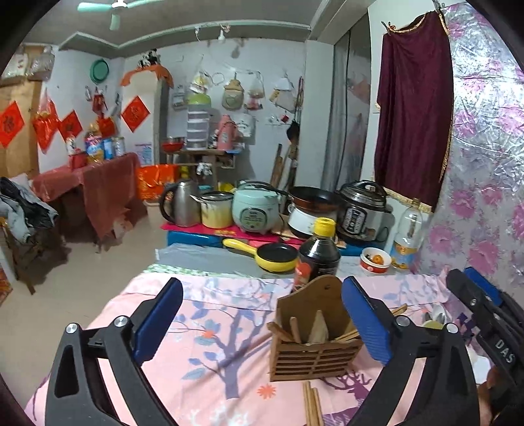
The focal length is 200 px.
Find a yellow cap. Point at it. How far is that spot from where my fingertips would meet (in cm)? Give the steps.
Where the fingertips would meet: at (262, 275), depth ~ 13.1 cm
Yellow cap: at (324, 225), depth ~ 30.9 cm
Ahead = object depth - fingertip depth = 30.9 - 13.1 = 17.8 cm
Right of the fingertips ~ 9.8 cm
Down from the fingertips ~ -3.1 cm
Straight-line distance = sqrt(ahead**2 + right**2 + down**2) = sqrt(17.8**2 + 9.8**2 + (-3.1)**2) = 20.6 cm
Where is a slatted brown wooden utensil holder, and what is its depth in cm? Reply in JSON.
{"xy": [291, 361], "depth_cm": 25.9}
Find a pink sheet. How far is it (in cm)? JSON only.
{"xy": [212, 357], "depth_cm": 31.3}
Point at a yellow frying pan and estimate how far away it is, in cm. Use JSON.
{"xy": [273, 256], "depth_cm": 66.6}
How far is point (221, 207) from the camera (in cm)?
90.5
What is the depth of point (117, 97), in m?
1.779
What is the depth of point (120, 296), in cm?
41.8
